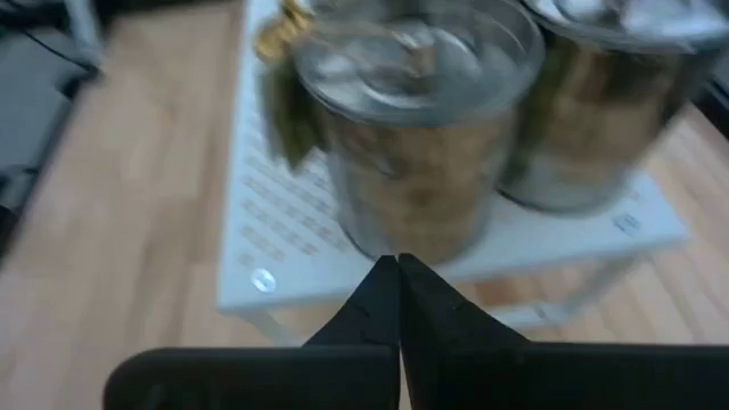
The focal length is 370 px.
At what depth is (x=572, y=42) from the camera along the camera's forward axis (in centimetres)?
11.3

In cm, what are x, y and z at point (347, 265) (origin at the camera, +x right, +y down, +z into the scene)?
(-0.7, 2.8, 17.6)

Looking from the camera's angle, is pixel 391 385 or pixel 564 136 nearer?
pixel 391 385

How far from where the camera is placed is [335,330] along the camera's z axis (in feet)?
0.21

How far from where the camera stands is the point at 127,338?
0.31 m

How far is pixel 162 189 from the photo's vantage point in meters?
0.40

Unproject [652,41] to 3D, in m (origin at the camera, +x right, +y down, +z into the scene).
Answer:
(0.083, -0.047, 0.104)

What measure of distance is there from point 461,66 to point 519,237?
0.09 meters

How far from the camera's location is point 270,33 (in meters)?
0.28

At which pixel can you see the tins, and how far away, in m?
[424, 182], 0.115 m

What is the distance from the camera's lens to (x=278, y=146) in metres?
0.14

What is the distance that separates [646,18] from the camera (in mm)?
113

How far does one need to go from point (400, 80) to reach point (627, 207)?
0.442ft

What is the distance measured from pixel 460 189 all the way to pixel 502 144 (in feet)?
0.06

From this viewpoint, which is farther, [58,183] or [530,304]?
[58,183]

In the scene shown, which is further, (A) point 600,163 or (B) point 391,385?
(A) point 600,163

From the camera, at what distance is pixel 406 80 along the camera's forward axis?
0.12 meters

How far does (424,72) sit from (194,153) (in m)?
0.37
